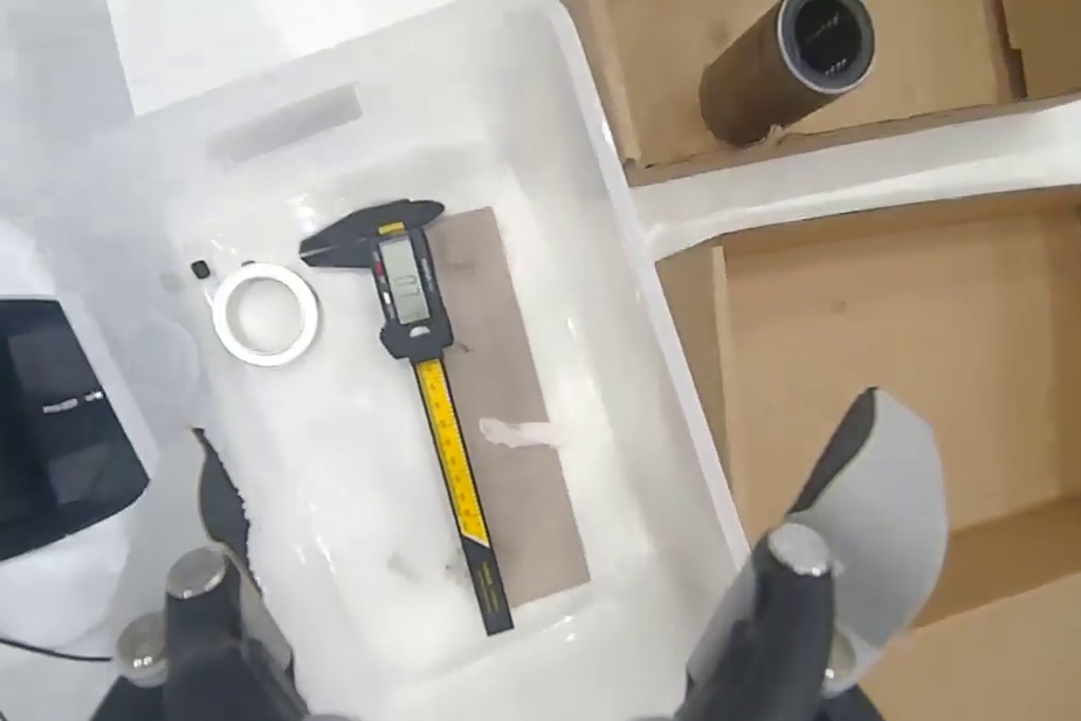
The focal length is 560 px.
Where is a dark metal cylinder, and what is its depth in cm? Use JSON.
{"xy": [790, 62], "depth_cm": 23.2}
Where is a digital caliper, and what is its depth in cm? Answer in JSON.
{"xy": [435, 390], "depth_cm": 28.7}
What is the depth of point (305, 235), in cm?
27.7
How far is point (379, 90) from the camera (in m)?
0.213
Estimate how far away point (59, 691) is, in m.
0.941
